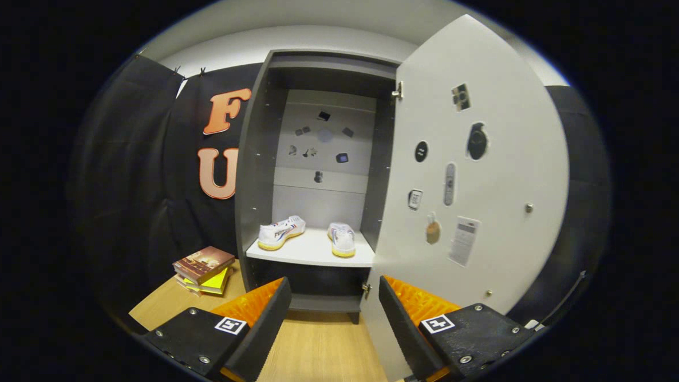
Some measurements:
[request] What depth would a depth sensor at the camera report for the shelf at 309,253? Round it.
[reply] 44 cm
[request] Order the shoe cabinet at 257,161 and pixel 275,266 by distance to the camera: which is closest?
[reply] The shoe cabinet at 257,161
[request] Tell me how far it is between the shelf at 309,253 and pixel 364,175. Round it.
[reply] 38 cm
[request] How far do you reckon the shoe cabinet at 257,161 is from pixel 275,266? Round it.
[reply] 45 cm
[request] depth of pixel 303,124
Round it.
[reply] 64 cm
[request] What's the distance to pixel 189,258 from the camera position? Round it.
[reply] 53 cm
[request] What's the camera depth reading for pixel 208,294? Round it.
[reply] 47 cm
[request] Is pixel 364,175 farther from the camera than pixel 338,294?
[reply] Yes
